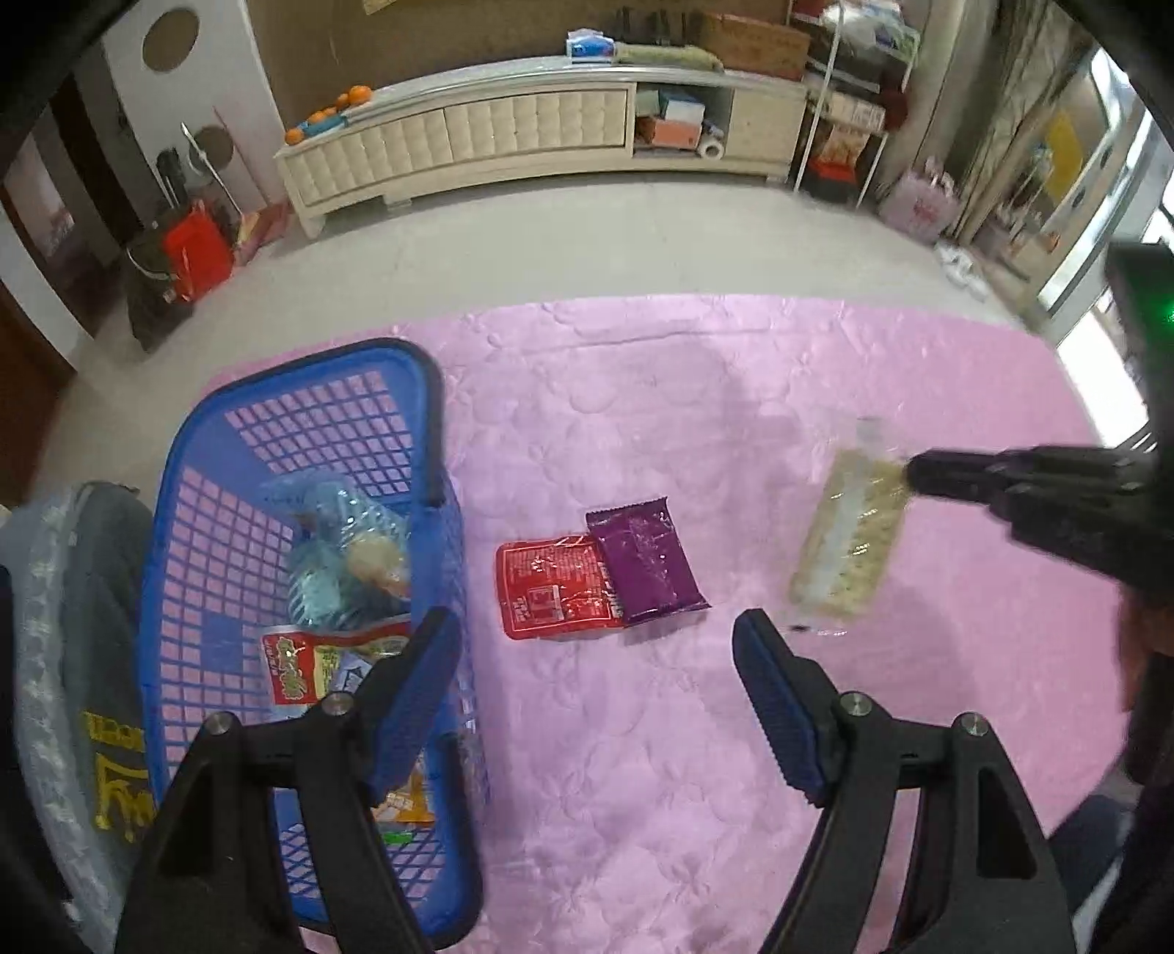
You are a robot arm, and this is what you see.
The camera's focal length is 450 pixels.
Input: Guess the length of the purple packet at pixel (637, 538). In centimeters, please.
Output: around 7.1 cm
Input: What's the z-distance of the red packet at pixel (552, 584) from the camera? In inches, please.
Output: Its depth is about 10.3 in.
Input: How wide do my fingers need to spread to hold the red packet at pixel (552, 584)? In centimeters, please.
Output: Maybe 6.7 cm.
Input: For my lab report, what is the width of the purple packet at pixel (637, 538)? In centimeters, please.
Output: 4.7 cm
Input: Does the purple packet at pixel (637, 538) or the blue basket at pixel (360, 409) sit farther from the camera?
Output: My answer is the purple packet.
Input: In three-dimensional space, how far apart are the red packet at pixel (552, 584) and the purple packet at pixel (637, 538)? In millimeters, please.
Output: Roughly 58 mm in a straight line.
